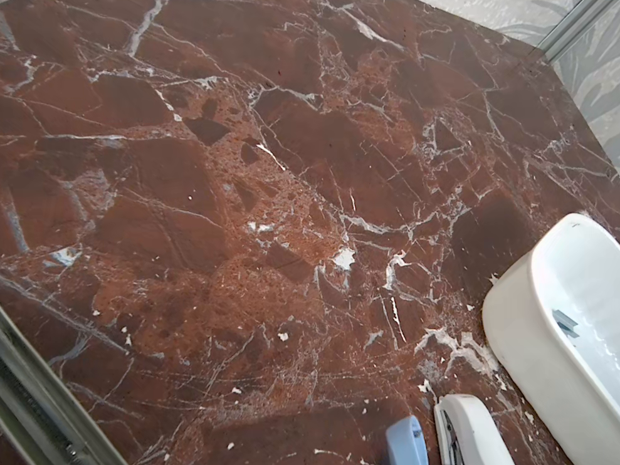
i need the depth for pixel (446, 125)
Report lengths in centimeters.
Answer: The estimated depth of pixel (446, 125) from the camera is 46.6 centimetres.
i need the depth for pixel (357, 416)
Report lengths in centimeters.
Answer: The estimated depth of pixel (357, 416) from the camera is 25.0 centimetres.
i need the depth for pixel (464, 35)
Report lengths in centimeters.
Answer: The estimated depth of pixel (464, 35) from the camera is 61.4 centimetres.
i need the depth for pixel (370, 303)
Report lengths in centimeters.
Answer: The estimated depth of pixel (370, 303) from the camera is 29.5 centimetres.
